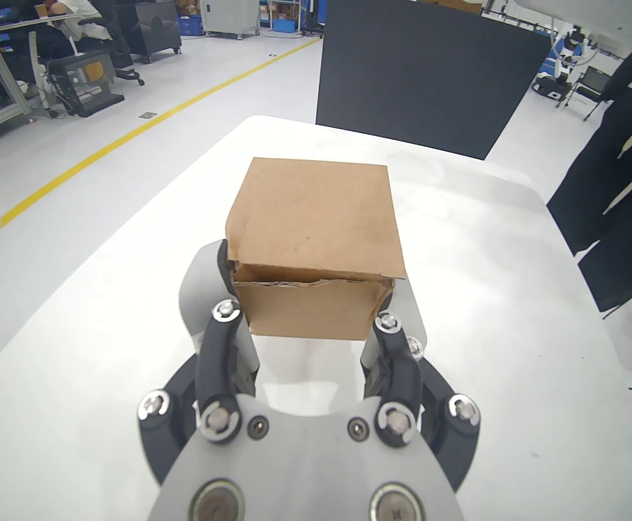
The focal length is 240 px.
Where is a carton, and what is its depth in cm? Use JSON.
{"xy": [317, 222], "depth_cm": 10.9}
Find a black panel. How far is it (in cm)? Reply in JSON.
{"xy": [418, 74], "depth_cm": 79.1}
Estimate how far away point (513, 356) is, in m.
0.220
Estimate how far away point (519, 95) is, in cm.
74.9
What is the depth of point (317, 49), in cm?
422.8
